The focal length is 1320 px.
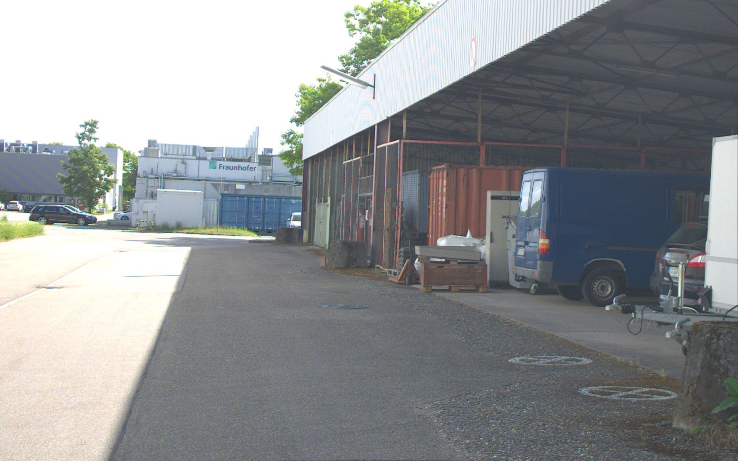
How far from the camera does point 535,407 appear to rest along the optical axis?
10.4m

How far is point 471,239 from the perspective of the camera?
91.6 ft

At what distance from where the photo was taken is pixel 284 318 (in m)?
18.3

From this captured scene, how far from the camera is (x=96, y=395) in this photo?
35.2ft

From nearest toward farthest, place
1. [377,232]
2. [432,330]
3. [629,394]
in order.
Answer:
[629,394] < [432,330] < [377,232]

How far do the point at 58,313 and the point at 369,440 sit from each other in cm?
1112

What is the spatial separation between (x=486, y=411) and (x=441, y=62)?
56.6 feet

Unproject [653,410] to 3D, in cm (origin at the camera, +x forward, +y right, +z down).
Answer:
(1029, 224, 143)

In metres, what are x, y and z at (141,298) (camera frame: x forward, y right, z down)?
(22.07, -3.77, 1.22)

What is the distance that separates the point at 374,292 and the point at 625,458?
16.9 m

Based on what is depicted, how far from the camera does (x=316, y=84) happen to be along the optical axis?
71.8 meters

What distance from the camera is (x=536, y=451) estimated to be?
27.7 feet

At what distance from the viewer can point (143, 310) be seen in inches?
757

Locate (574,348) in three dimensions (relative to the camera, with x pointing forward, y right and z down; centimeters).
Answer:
(1500, 237, 138)

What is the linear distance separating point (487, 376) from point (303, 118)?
60450 millimetres

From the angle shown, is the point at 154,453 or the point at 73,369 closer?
the point at 154,453

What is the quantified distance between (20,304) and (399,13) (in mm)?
49408

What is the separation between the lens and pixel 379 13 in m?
71.5

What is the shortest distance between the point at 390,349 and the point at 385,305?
21.2 ft

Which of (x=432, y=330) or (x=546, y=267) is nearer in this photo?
(x=432, y=330)

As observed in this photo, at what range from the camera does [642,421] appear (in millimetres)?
9849

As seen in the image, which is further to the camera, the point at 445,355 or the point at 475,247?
the point at 475,247

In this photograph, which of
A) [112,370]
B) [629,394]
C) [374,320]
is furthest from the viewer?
[374,320]
